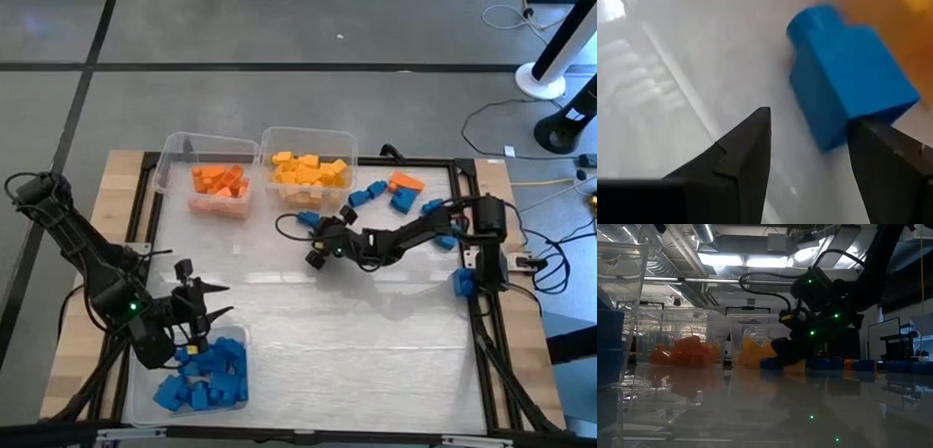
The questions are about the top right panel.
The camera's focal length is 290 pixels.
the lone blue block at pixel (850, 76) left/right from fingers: 14 millimetres to the right
